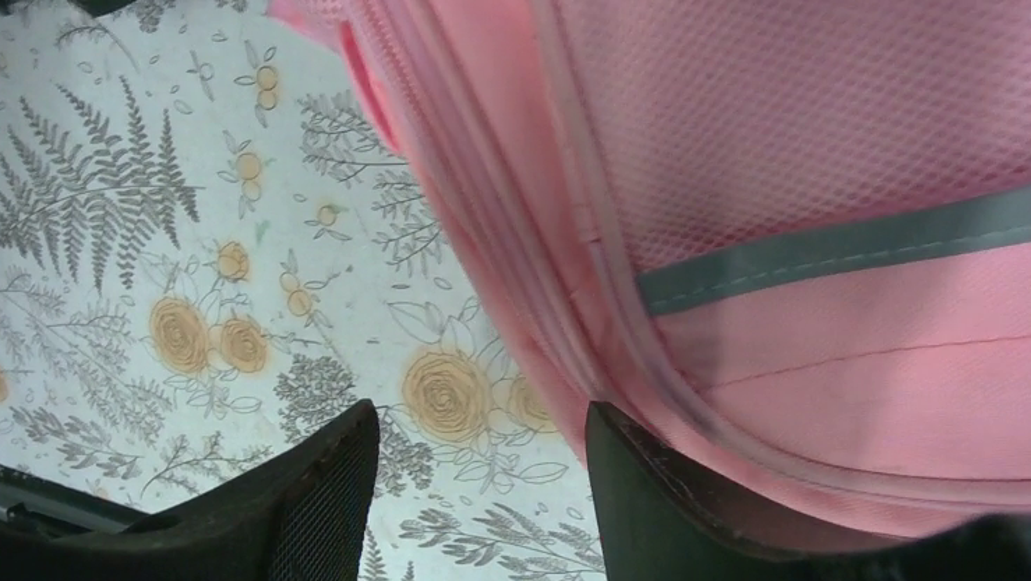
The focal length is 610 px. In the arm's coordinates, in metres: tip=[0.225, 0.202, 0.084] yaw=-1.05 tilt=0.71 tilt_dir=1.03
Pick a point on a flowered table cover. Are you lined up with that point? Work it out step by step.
Flowered table cover: pixel (175, 271)
Where the gripper would land, going straight down: (571, 338)
Error right in the picture: about -0.194 m
Error up in the picture: about 0.016 m
Picture right, in the arm's axes = (cos(yaw), sin(yaw)) = (cos(-1.05), sin(-1.05)) = (0.498, -0.867)
Picture up, in the arm's axes = (-sin(yaw), cos(yaw)) = (0.867, 0.498)
Move = error right * picture right + error up * picture up = -0.194 * (0.498, -0.867) + 0.016 * (0.867, 0.498) = (-0.083, 0.176) m
New position = tip + move = (0.225, 0.202) + (-0.083, 0.176) = (0.142, 0.378) m
Distance to move = sqrt((-0.083)^2 + 0.176^2) = 0.195 m
Lined up (within 0.02 m)? 0.195 >= 0.02, so no
